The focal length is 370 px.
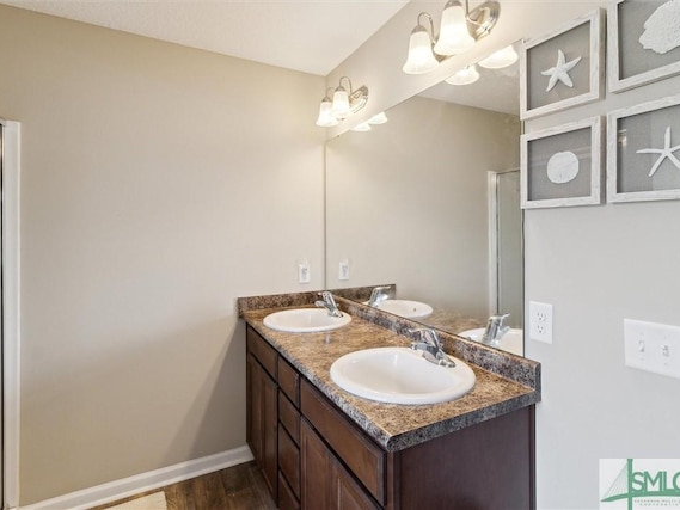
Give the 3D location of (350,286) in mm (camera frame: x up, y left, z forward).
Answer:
(-195, -68, 2311)

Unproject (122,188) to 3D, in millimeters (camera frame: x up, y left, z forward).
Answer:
(358, 1163, 1970)

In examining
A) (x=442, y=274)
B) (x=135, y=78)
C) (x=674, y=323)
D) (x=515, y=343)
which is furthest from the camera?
(x=135, y=78)

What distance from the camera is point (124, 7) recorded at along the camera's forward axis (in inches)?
69.2

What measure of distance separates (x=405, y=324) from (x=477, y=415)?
2.45 feet

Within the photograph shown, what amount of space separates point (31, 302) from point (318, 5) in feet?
6.56

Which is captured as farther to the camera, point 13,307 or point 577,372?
point 13,307

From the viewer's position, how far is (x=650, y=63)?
0.89m

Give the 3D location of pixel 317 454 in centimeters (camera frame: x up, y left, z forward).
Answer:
(-69, 8, 127)

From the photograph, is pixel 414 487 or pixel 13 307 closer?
pixel 414 487

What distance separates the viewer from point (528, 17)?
1.19 meters

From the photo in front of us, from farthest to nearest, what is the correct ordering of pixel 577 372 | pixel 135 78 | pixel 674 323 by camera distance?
1. pixel 135 78
2. pixel 577 372
3. pixel 674 323

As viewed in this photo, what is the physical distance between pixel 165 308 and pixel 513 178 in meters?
1.86

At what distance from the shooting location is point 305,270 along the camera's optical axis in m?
2.44

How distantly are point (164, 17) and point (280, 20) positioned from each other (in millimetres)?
571

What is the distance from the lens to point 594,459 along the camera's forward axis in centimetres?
103

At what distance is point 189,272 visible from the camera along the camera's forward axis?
2126 millimetres

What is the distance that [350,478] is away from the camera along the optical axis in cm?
107

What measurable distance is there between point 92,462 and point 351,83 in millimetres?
2550

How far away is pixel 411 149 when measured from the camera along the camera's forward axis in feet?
5.97

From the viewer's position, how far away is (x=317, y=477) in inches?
50.1

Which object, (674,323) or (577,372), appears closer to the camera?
(674,323)

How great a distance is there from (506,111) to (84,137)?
198cm
